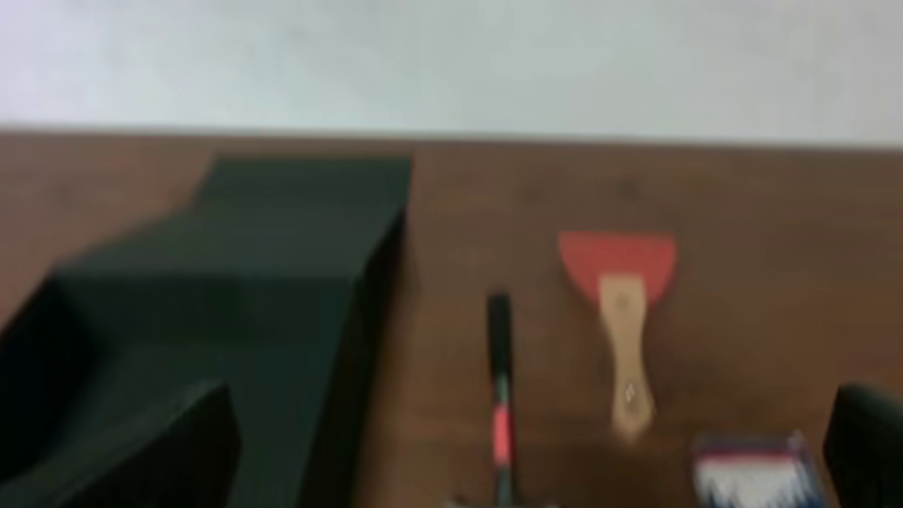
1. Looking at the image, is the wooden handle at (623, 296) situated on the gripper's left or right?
right
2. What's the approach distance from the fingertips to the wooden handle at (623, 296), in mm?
320 millimeters
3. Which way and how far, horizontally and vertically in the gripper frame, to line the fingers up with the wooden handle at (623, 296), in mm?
69 millimeters to the right / 182 millimeters down
